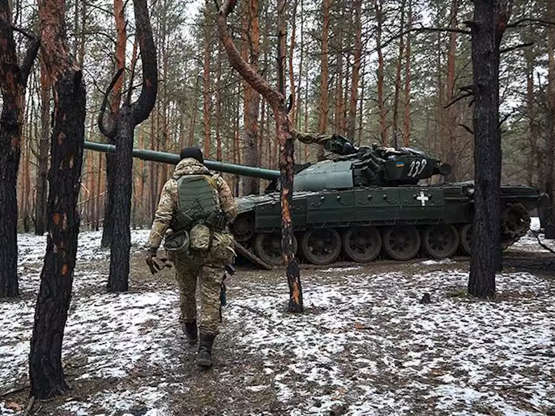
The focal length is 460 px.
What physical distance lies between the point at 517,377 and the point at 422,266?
5.39 m

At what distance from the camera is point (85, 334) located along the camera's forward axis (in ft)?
14.4

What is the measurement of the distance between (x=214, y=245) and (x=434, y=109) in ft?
81.1

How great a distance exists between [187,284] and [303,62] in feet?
69.8

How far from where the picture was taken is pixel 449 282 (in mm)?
6842

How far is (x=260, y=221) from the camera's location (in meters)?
8.47

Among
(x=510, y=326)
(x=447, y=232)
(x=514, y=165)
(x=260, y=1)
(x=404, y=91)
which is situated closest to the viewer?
(x=510, y=326)

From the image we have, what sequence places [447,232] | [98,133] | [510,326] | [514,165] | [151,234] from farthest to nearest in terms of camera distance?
[514,165], [98,133], [447,232], [510,326], [151,234]

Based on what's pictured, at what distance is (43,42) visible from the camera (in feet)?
10.2

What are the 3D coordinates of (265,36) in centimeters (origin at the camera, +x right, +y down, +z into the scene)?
(-47, -640, 1705)

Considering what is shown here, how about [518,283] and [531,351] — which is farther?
[518,283]

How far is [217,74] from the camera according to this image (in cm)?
1903

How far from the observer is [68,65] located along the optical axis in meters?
3.08

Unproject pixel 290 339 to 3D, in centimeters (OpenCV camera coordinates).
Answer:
(12, 121, 422)

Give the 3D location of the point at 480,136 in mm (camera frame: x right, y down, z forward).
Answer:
(2511, -891, 5869)

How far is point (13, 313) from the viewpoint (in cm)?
505

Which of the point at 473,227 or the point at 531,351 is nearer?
the point at 531,351

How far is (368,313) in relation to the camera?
5163 mm

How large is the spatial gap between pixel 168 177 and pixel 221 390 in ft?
73.8

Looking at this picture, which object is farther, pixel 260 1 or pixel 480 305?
pixel 260 1

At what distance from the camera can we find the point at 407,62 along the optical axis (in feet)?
58.3

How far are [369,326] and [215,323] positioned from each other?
177 cm

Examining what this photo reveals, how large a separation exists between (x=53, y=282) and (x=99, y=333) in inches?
59.7
